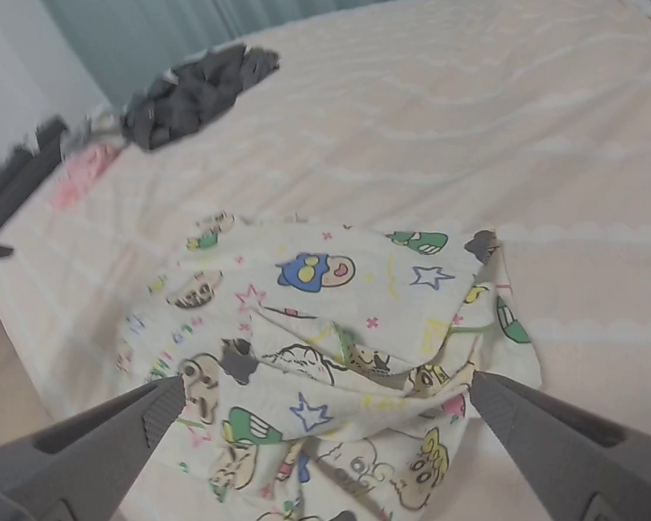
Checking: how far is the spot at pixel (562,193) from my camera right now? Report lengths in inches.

around 8.5 in

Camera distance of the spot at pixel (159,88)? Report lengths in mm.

around 589 mm

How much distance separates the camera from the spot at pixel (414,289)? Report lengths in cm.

around 19.5 cm

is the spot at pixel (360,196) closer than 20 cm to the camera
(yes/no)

no

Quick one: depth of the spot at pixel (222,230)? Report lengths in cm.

around 28.6 cm

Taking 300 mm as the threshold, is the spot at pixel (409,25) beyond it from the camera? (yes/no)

yes

